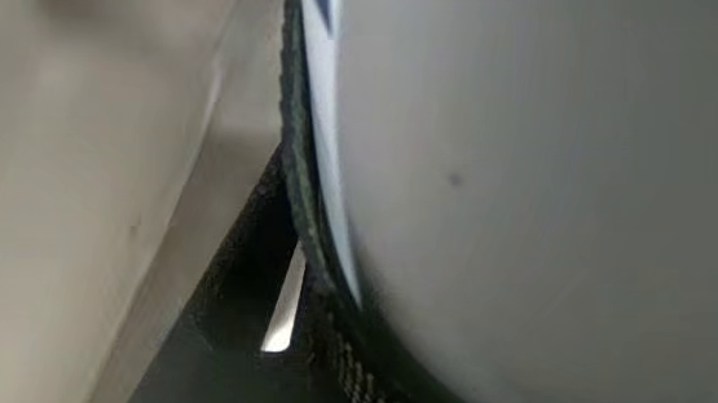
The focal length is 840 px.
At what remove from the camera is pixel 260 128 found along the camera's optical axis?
1.879 feet

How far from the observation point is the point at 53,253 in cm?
50.9

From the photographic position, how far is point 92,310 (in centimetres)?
51.8

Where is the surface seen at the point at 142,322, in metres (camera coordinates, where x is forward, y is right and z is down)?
(0.537, -0.132, 0.074)

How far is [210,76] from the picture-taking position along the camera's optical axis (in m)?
0.58

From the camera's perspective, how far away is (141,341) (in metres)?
0.52

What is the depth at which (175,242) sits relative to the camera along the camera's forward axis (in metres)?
0.56

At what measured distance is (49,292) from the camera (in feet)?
1.65

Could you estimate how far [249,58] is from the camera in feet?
1.92

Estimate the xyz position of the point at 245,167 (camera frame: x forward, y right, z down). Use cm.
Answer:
(56.7, -7.4, -2.4)

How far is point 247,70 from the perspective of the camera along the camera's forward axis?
58.4 centimetres
